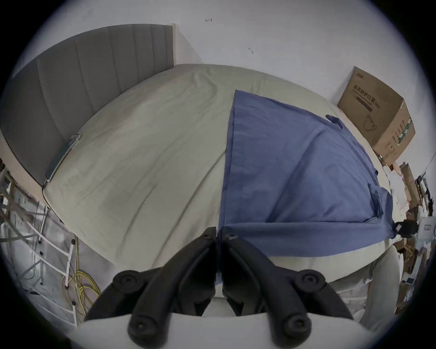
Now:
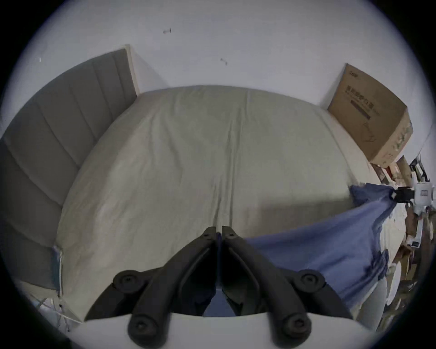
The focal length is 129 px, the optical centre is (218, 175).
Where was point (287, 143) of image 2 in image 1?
[298, 105]
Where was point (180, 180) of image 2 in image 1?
[215, 98]
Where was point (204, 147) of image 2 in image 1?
[234, 90]
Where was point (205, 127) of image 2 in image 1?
[234, 83]
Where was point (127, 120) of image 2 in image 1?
[165, 76]
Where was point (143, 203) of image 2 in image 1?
[182, 105]
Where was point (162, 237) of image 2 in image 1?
[195, 120]
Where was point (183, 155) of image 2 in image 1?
[217, 90]
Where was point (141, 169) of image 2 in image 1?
[182, 93]
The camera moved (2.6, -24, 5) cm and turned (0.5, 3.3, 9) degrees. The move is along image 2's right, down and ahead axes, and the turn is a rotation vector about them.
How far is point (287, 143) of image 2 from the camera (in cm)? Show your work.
Same point in image 1: (298, 105)
Lens distortion: too large to triangulate
Estimated depth ≈ 41.7 cm
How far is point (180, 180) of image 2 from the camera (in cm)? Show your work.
Same point in image 1: (215, 98)
Lens distortion: too large to triangulate
Estimated depth ≈ 30.8 cm
